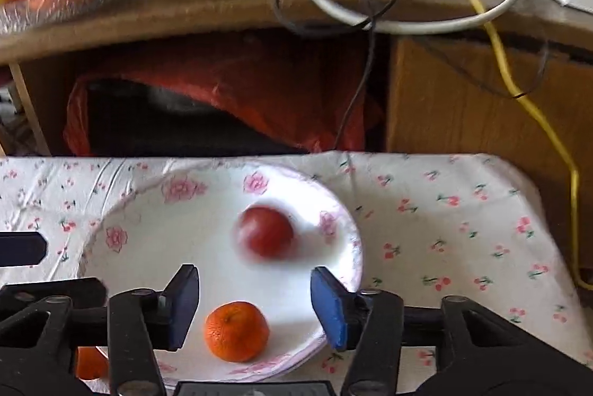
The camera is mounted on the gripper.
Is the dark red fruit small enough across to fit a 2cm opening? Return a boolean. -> False
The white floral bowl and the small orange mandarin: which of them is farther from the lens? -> The white floral bowl.
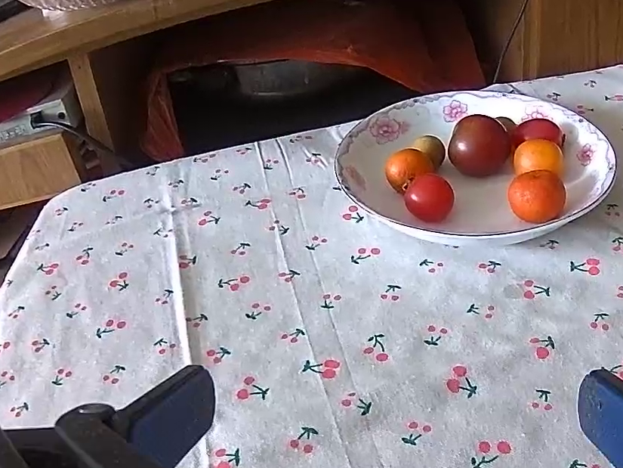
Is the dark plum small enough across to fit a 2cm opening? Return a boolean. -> False
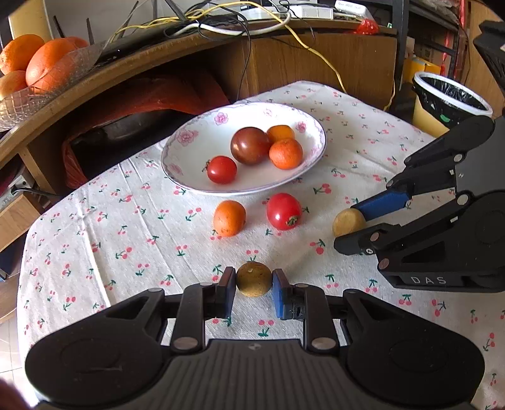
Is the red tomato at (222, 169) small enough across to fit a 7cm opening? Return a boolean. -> True
